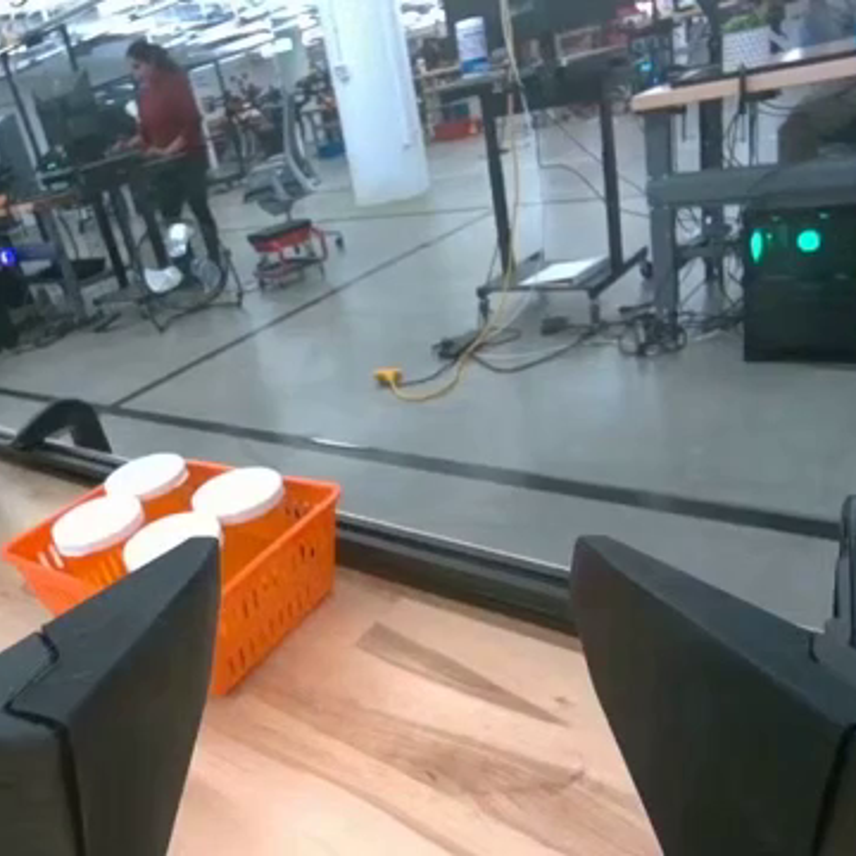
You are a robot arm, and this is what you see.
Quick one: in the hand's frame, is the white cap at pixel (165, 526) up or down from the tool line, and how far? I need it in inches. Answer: 4.4 inches down.
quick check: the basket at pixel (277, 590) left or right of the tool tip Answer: Left.
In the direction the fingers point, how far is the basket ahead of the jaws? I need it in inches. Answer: 8.3 inches.
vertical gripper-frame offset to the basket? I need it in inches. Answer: 5.4 inches down.
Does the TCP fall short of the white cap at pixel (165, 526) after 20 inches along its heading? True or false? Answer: False.
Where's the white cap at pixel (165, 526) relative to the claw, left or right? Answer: Left.
